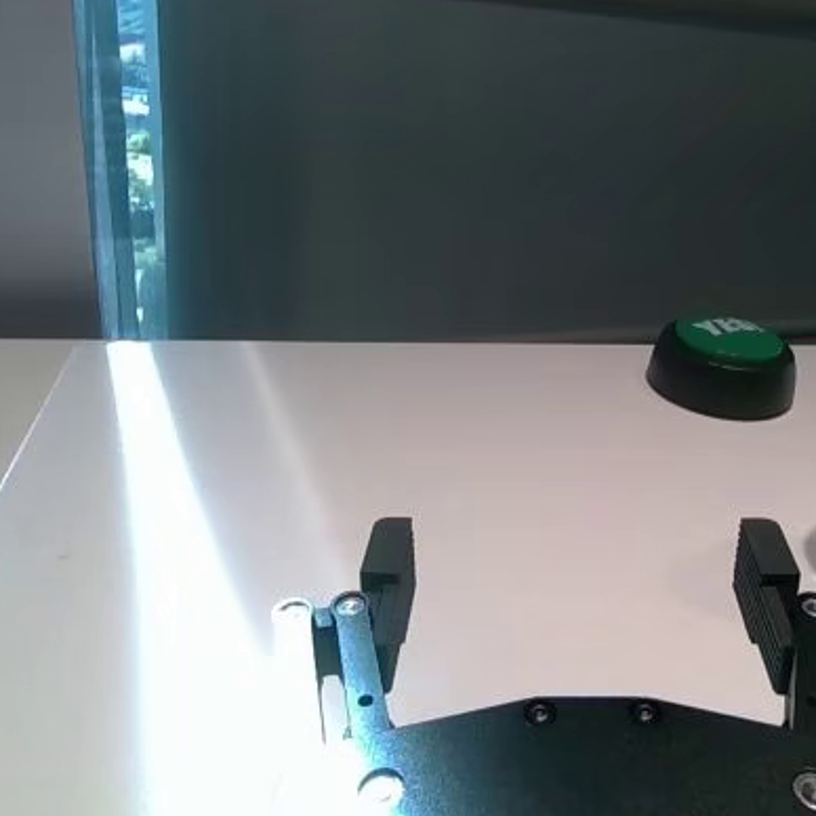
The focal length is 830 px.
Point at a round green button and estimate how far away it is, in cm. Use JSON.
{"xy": [722, 362], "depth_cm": 46.2}
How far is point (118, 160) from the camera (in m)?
0.88
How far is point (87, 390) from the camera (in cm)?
42.4
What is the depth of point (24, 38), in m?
0.46
